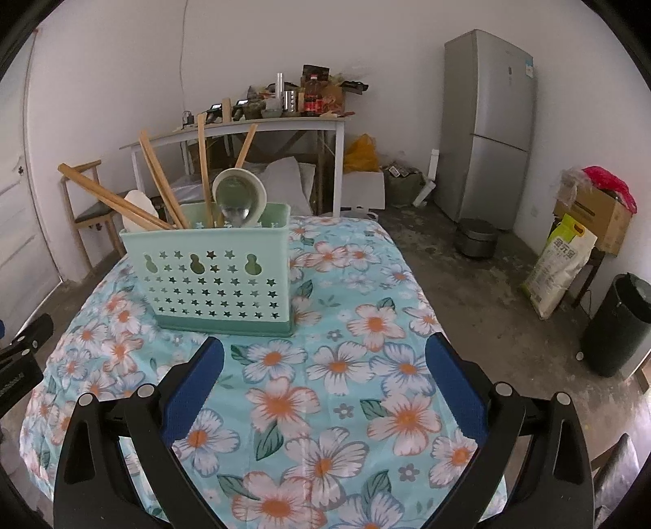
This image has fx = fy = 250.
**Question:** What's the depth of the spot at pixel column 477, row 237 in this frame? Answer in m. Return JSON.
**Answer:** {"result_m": 1.28}

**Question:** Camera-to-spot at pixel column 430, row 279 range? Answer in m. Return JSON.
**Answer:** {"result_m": 1.21}

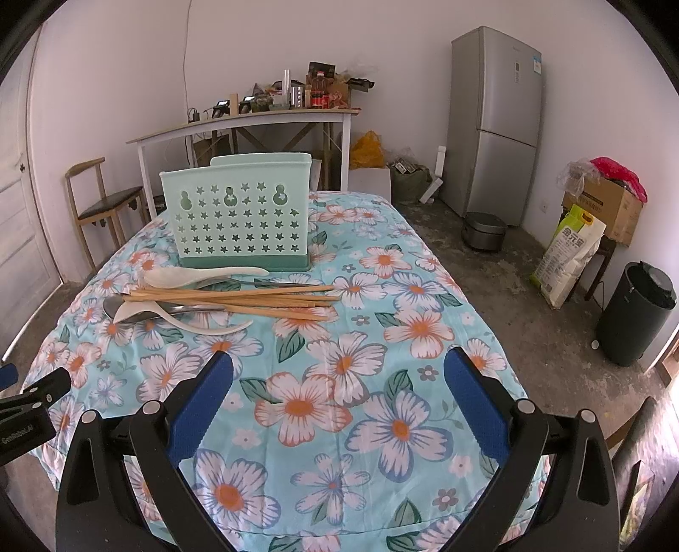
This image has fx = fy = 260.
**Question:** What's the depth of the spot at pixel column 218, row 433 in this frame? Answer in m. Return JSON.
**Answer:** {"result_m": 0.15}

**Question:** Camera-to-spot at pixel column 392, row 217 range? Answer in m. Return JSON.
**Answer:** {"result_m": 0.47}

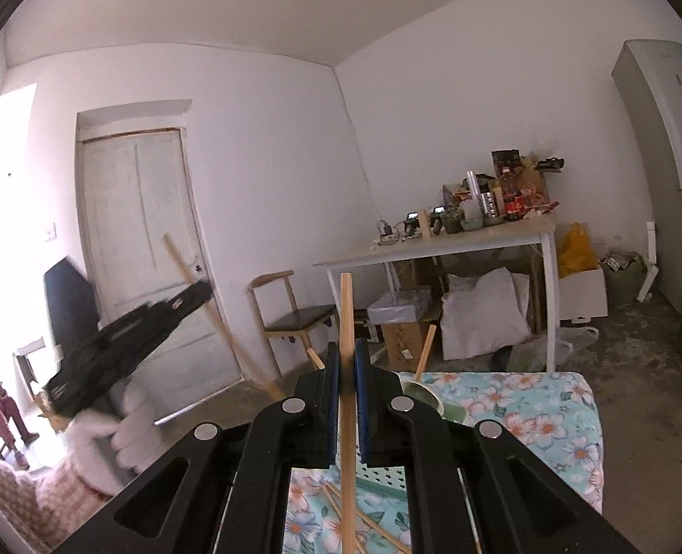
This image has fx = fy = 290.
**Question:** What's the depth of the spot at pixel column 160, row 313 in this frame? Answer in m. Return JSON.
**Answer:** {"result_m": 0.18}

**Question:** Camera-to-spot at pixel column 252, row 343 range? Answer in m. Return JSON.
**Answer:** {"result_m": 1.86}

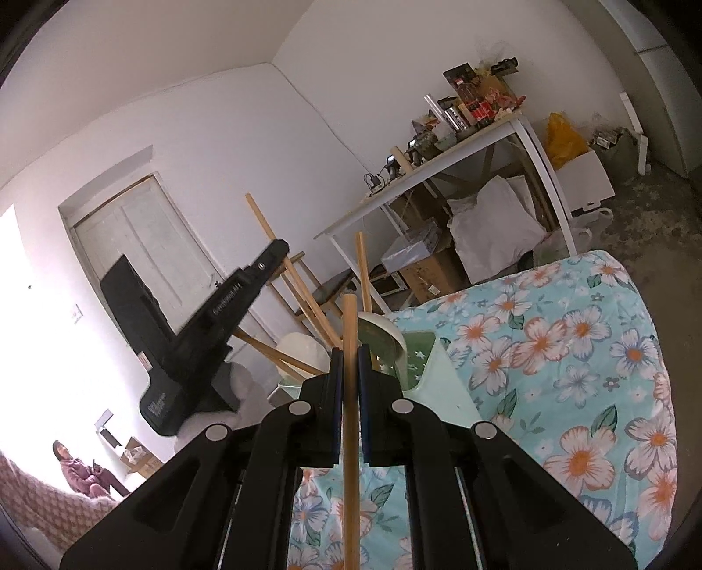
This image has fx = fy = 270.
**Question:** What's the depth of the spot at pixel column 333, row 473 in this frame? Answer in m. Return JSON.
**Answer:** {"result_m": 0.28}

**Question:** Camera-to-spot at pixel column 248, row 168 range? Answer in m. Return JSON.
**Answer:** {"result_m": 1.92}

